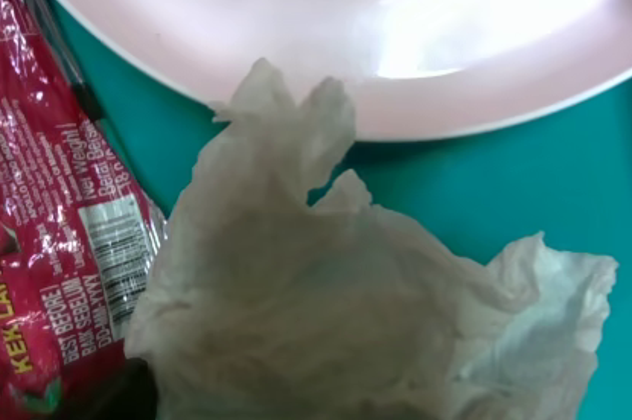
Operator: Between saying the pale pink plate at (475, 29) is on the photo's right and saying it is on the photo's left, which is the mistake, the second or the first?
Robot: The second.
Operator: Going by the picture, should the pale pink plate at (475, 29) be shifted right or left to make it less off-centre?
Robot: Left.
